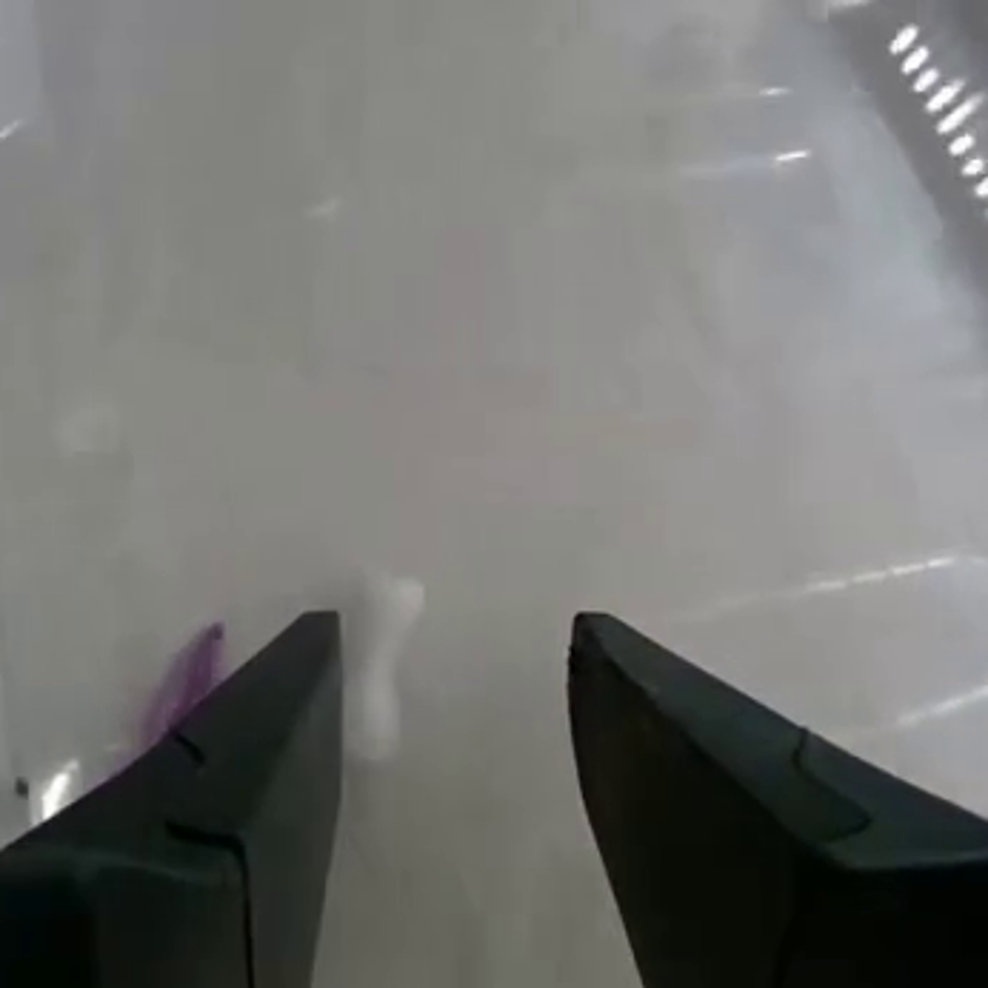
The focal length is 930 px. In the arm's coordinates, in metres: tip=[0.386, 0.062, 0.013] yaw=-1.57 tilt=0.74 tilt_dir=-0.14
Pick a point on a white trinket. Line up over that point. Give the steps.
White trinket: pixel (375, 709)
Where the gripper would land: (448, 692)
Gap right in the picture ≈ -0.010 m
Gap up in the picture ≈ -0.002 m
Picture right, in the arm's axes = (cos(yaw), sin(yaw)) = (cos(-1.57), sin(-1.57)) = (0.001, -1.000)
Picture up, in the arm's axes = (-sin(yaw), cos(yaw)) = (1.000, 0.001)
Move = gap right · picture right + gap up · picture up = -0.010 · (0.001, -1.000) + (-0.002) · (1.000, 0.001) = (-0.002, 0.010) m
Goal = tip + move = (0.386, 0.062) + (-0.002, 0.010) = (0.384, 0.072) m
Distance to move = √((-0.002)² + 0.010²) = 0.010 m
Lined up already (within 0.02 m)? 0.010 < 0.02, so yes
